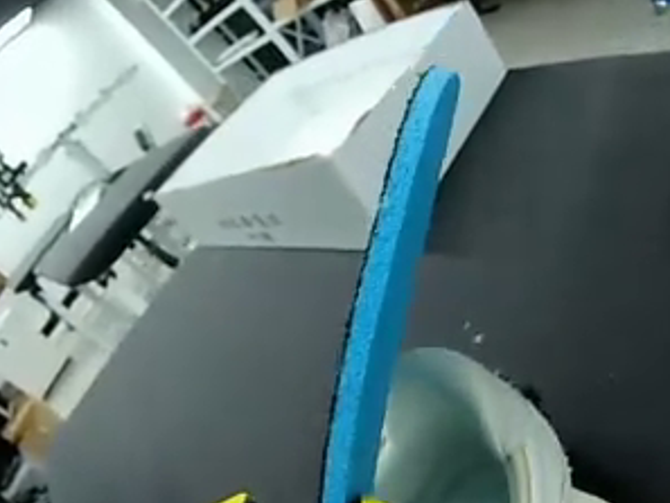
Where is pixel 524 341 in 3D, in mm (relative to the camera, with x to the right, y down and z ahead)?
(110, 49, 257)

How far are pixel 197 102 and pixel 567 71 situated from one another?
4.899 m

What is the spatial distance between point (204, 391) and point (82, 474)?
207mm

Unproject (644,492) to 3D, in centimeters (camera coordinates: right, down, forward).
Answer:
(13.9, 9.8, 15.8)

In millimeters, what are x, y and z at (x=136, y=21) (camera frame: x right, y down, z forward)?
(-1950, -2441, 4205)

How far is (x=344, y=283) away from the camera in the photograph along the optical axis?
401 millimetres

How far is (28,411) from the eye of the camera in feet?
7.442

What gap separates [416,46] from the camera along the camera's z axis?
0.434 metres

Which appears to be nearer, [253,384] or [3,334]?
[253,384]

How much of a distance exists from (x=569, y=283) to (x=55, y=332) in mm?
4023

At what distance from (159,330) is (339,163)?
352mm

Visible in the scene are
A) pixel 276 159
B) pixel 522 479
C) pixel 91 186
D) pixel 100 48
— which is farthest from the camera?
pixel 100 48

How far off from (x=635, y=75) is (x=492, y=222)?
226mm

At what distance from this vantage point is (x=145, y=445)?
406 mm

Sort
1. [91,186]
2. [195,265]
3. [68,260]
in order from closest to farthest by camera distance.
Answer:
[195,265] → [68,260] → [91,186]

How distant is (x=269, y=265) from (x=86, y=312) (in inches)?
126.03

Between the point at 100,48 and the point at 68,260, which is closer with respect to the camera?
the point at 68,260

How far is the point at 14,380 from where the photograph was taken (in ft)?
9.363

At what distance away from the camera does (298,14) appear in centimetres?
347.4

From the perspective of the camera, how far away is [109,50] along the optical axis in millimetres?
4186

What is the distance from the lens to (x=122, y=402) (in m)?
0.496

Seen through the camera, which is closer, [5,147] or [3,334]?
[3,334]

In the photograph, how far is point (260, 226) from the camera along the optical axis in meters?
0.499
